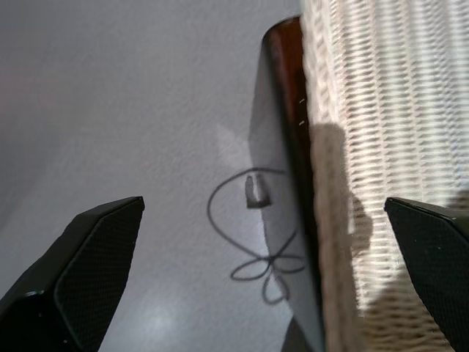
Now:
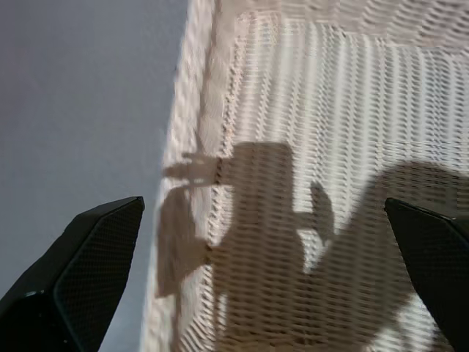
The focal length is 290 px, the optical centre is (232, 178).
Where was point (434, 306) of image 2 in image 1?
on the gripper
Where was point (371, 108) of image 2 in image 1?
out of view
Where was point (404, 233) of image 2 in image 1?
on the gripper
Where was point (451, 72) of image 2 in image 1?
out of view
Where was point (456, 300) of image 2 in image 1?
on the gripper
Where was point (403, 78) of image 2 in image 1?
out of view
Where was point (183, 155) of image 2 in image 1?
moved
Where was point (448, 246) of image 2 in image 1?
on the gripper
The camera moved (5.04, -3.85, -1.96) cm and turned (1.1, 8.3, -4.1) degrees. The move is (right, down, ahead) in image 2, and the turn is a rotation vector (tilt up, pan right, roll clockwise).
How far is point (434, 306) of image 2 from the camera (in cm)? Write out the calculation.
Same point in image 1: it moves with the camera, so can't triangulate
Depth ≈ 8.1 cm
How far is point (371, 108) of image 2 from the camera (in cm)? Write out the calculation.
Same point in image 1: out of view, so can't triangulate
Depth ≈ 23.6 cm
